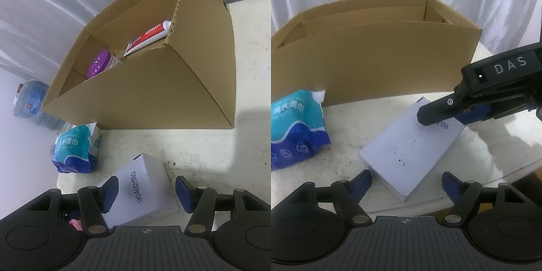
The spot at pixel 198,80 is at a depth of 96 mm.
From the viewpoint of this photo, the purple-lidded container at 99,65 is 294 mm away.
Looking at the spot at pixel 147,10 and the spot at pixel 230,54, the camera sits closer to the spot at pixel 230,54.
